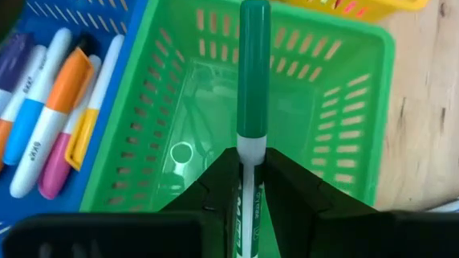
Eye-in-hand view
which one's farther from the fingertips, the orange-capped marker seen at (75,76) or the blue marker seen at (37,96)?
blue marker
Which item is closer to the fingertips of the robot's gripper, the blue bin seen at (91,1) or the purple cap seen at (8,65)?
blue bin
